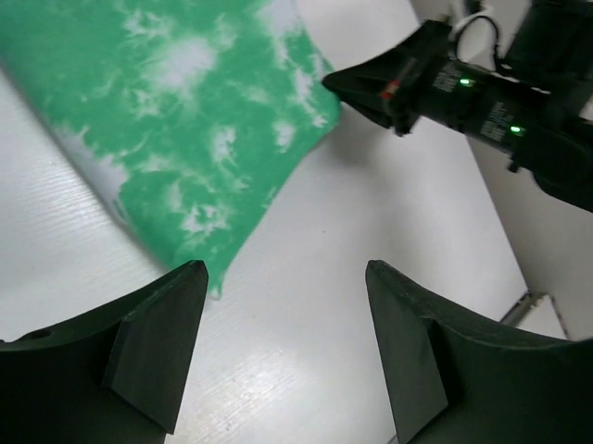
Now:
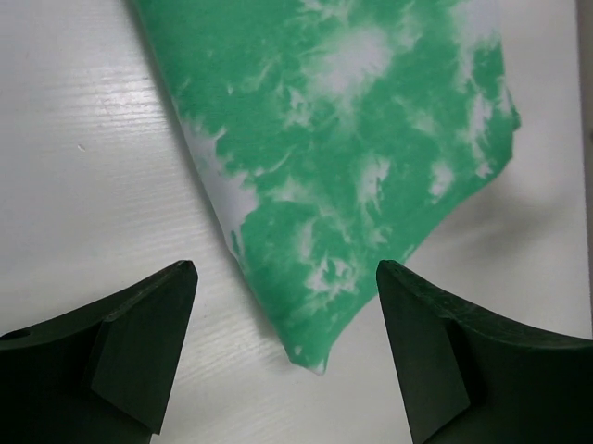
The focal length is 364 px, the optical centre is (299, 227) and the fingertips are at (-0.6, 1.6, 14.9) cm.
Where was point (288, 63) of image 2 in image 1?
[129, 73]
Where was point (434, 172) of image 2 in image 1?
[276, 129]
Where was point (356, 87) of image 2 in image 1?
[191, 80]
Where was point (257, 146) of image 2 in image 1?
[117, 135]
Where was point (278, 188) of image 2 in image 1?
[144, 162]
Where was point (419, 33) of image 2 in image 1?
[234, 34]
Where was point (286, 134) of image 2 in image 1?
[141, 123]
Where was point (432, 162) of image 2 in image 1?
[272, 122]
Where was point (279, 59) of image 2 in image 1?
[120, 72]
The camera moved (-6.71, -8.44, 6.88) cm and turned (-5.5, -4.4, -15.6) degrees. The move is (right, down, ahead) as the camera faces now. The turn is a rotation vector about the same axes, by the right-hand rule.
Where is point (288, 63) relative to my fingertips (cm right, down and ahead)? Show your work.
Match in image 1: (129, 73)
Lens distortion: small
Corrected for the turn = (129, 73) rotated by (5.5, 4.4, 15.6) degrees = (207, -3)
Shift in x = 207 - 288 = -81 px
Pixels from centre = 207 - 299 = -92 px
Depth = (focal length * move right - pixels from centre * move ahead) / shift = (364 * (-6.71) - (-92) * 6.88) / (-81) = (-2442.44 - (-632.96)) / (-81) = -1809.48 / (-81) = 22.3 cm
Right of the camera = (x - centre x) * depth / focal length = (288 - 299) * 22.3 / 364 = -0.7 cm
Down from the camera = (y - centre y) * depth / focal length = (63 - 227) * 22.3 / 364 = -10.0 cm
From the fingertips = (right, down, depth) - fingertips = (-0.7, -10.0, 22.3) - (-0.6, 1.6, 14.9) = (-0.1, -11.6, 7.4) cm
Between the fingers? no
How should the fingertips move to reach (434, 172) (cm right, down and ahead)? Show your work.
Match in image 1: (276, 129)
Lens distortion: small
Corrected for the turn = (276, 129) rotated by (5.5, 4.4, 15.6) degrees = (336, 92)
Shift in x = 336 - 434 = -98 px
Pixels from centre = 336 - 299 = 37 px
Depth = (focal length * move right - pixels from centre * move ahead) / shift = (364 * (-6.71) - 37 * 6.88) / (-98) = (-2442.44 - 254.56) / (-98) = -2697 / (-98) = 27.5 cm
Right of the camera = (x - centre x) * depth / focal length = (434 - 299) * 27.5 / 364 = 10.2 cm
Down from the camera = (y - centre y) * depth / focal length = (172 - 227) * 27.5 / 364 = -4.2 cm
From the fingertips = (right, down, depth) - fingertips = (10.2, -4.2, 27.5) - (-0.6, 1.6, 14.9) = (10.8, -5.8, 12.6) cm
Between the fingers? no
